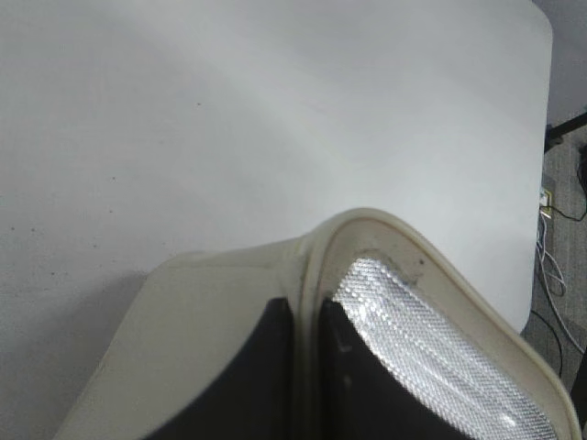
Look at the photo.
please estimate depth for the point at (47, 34)
Round it. Reply in plain English.
Answer: The distance from the camera to the point at (47, 34) is 0.27 meters.
Who's farther from the camera here, the point at (471, 161) or the point at (94, 360)? Reply in plain English.
Answer: When the point at (471, 161) and the point at (94, 360) are compared by camera distance, the farther is the point at (471, 161).
Could you estimate how far the point at (232, 240) is from the camera? Round it. Reply in plain English.
Answer: The distance between the lens and the point at (232, 240) is 0.28 meters.
In this picture, how far from the camera is the point at (59, 272)? Round it. Reply in plain English.
Answer: The camera sees the point at (59, 272) at a depth of 0.23 meters.
need distance the point at (94, 360) to the point at (47, 34)
Round it. Reply in plain English.
Answer: Measured in 3D, the distance from the point at (94, 360) to the point at (47, 34) is 0.19 meters.
From this vantage point, how far off is the point at (153, 114)? Round it. Reply in plain English.
Answer: The point at (153, 114) lies at roughly 0.28 meters from the camera.
